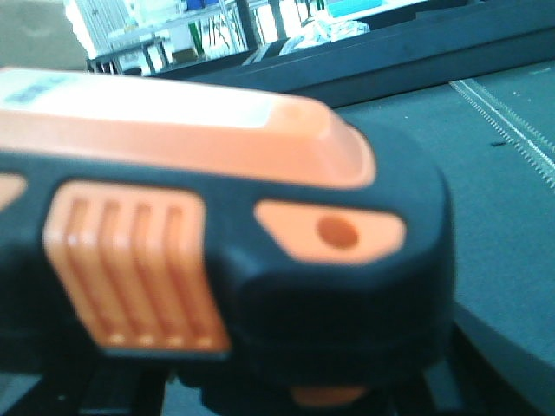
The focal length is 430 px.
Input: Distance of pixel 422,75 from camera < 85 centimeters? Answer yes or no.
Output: Yes
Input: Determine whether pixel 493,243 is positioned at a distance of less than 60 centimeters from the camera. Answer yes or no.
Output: Yes
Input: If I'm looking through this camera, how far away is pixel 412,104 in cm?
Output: 57.4
